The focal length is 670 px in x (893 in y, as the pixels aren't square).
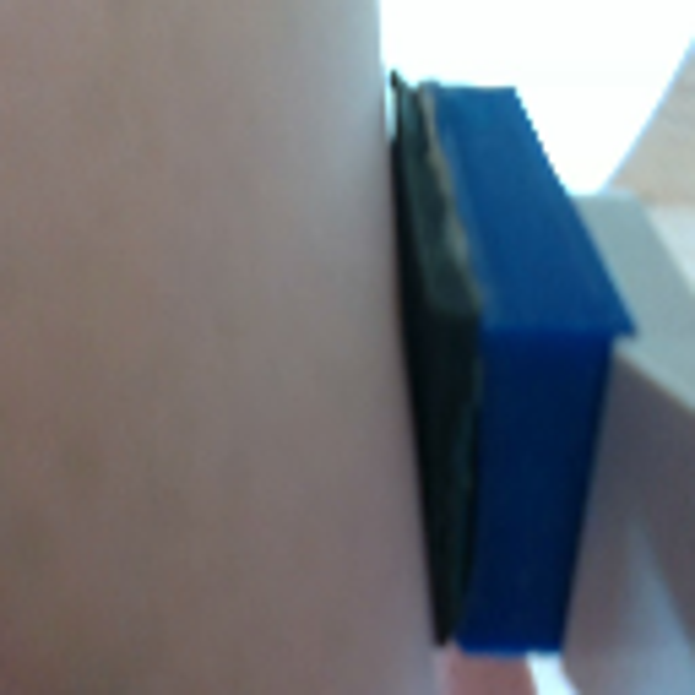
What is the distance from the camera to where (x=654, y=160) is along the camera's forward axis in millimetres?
1035

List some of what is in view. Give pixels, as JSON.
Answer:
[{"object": "mug", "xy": [192, 355]}]
